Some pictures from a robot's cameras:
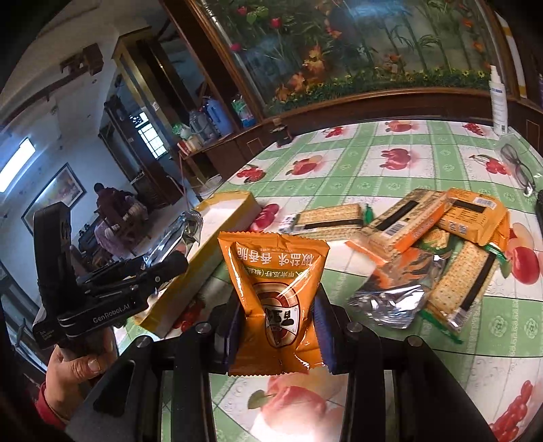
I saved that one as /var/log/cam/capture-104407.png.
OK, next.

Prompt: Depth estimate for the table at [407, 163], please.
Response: around 30.6cm

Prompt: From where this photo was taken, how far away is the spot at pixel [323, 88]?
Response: around 105.8cm

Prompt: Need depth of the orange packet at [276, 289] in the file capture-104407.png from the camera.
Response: around 9.9cm

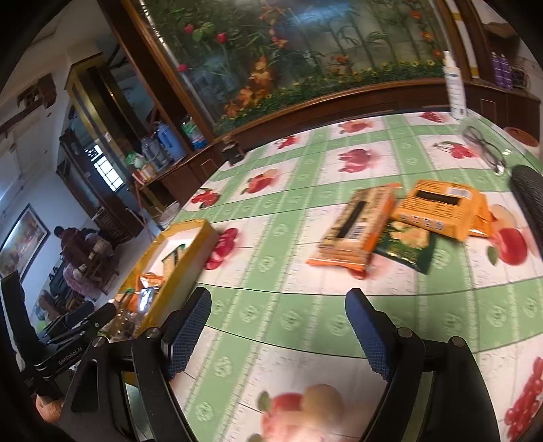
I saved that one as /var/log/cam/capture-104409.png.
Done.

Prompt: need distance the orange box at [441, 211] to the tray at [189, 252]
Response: around 32.3cm

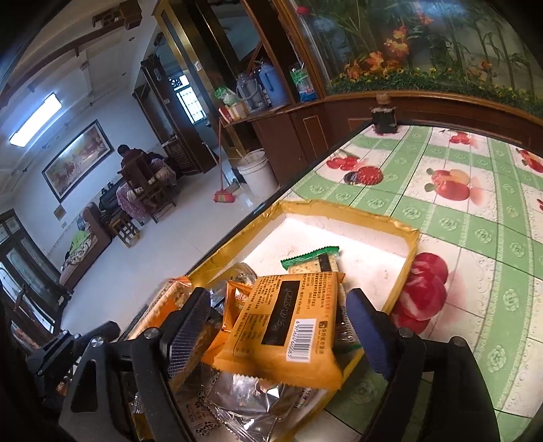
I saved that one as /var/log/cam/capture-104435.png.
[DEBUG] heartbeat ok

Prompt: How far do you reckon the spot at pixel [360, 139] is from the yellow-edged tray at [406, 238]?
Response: around 33.6cm

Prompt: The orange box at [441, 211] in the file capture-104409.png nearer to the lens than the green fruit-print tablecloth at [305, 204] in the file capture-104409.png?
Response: yes

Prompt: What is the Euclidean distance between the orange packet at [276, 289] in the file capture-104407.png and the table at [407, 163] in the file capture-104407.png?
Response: around 34.7cm

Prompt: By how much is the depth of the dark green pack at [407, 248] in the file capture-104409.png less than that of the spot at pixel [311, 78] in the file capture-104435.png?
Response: 86.1cm

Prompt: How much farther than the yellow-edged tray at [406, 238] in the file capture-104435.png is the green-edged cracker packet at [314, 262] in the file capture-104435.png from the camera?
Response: around 4.2cm

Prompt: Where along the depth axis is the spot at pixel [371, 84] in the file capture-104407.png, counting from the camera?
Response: around 89.5cm

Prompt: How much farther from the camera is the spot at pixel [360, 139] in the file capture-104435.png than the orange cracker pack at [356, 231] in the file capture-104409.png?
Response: 21.2cm

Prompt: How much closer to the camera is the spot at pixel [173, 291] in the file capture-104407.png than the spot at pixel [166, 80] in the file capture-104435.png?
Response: 217.2cm

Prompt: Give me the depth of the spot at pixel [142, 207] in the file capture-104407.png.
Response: around 299.4cm

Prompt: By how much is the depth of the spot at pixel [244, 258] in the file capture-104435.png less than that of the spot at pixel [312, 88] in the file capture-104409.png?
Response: 75.2cm

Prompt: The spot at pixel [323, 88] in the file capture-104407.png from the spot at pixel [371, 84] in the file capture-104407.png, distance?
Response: around 30.5cm

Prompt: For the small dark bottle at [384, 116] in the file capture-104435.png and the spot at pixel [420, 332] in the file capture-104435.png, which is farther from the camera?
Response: the small dark bottle at [384, 116] in the file capture-104435.png

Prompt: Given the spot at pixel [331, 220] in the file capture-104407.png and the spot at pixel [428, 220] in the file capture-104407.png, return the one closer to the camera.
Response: the spot at pixel [428, 220] in the file capture-104407.png

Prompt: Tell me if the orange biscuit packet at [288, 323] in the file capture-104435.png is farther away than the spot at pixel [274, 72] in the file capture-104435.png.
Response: no

